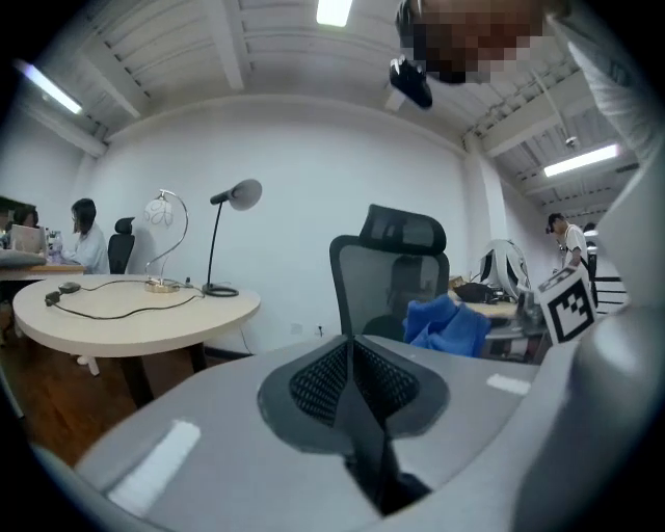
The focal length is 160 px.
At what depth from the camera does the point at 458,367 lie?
2.19 inches

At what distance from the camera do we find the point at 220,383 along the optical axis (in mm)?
50

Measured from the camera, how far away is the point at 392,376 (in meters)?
0.07

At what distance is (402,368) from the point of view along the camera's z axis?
0.06m

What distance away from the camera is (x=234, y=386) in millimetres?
51

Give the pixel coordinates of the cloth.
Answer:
(446,320)

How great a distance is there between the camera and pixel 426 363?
0.211 feet

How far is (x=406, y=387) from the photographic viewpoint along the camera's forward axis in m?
0.06

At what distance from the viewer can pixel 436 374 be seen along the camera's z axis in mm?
54
